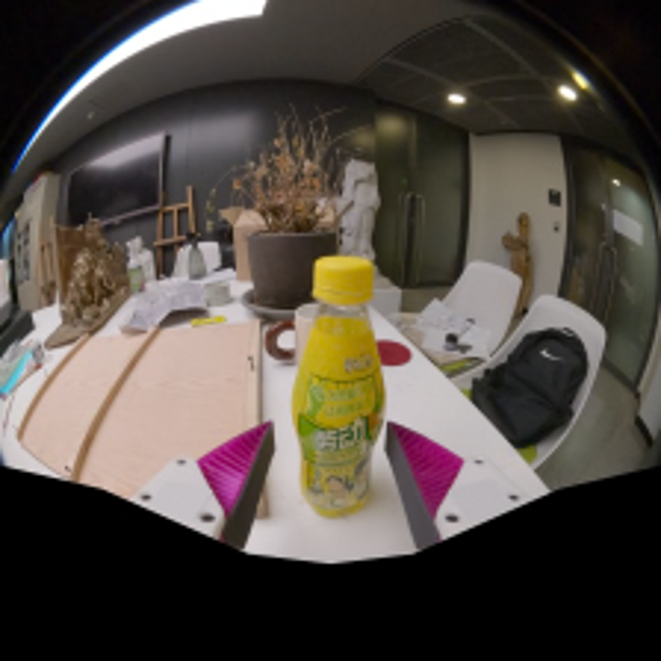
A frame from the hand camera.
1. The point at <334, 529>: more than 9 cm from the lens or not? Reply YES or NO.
YES
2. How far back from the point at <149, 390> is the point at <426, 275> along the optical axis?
Roughly 316.8 cm farther from the camera.
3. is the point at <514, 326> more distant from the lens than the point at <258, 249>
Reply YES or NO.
YES
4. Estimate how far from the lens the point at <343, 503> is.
Maybe 18.3 cm.
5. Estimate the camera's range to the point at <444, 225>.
Close to 324.2 cm.
